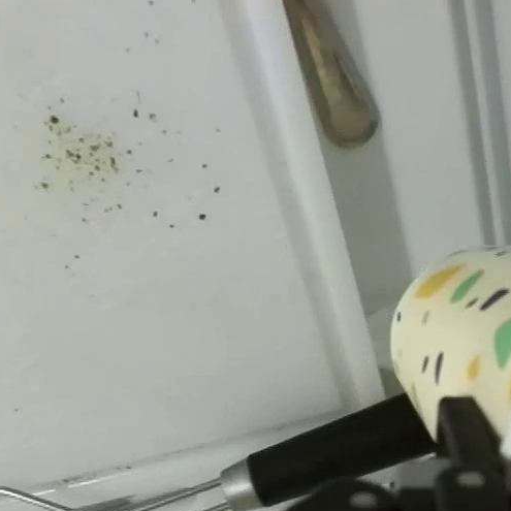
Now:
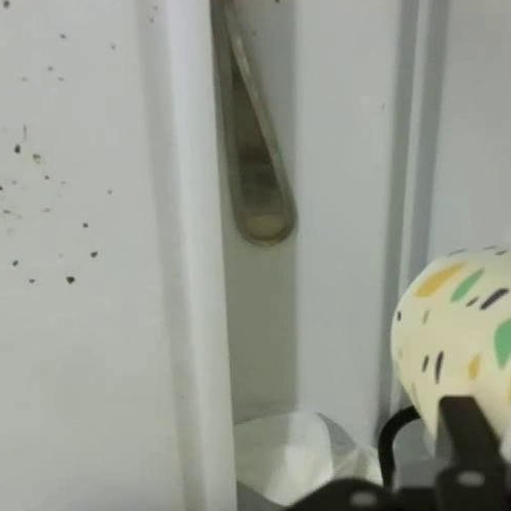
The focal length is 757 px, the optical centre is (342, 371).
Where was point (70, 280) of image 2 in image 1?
[202, 217]
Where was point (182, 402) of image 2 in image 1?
[317, 303]
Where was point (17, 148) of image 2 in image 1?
[135, 112]
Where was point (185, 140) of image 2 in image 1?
[271, 67]
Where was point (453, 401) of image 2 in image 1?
on the gripper
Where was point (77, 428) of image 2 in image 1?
[236, 347]
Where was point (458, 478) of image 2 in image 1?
on the gripper
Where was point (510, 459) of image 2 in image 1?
on the gripper
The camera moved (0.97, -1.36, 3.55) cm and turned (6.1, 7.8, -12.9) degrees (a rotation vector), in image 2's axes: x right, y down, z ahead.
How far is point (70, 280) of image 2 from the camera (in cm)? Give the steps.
In image 1: (202, 217)
Lens distortion: small
Corrected for the turn = (202, 217) rotated by (-6.1, -7.8, 12.9) degrees = (126, 256)
Shift in x = 126 - 70 = 56 px
Pixels from centre = 126 - 342 = -216 px
Depth = (focal length * move right - pixels from centre * move ahead) / shift = (757 * 0.97 - (-216) * 3.55) / 56 = (734.29 - (-766.8)) / 56 = 1501.09 / 56 = 26.8 cm
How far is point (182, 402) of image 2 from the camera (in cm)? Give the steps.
In image 1: (317, 303)
Lens distortion: small
Corrected for the turn = (317, 303) rotated by (-6.1, -7.8, 12.9) degrees = (221, 367)
Shift in x = 221 - 182 = 39 px
Pixels from centre = 221 - 342 = -121 px
Depth = (focal length * move right - pixels from centre * move ahead) / shift = (757 * 0.97 - (-121) * 3.55) / 39 = (734.29 - (-429.55)) / 39 = 1163.84 / 39 = 29.8 cm
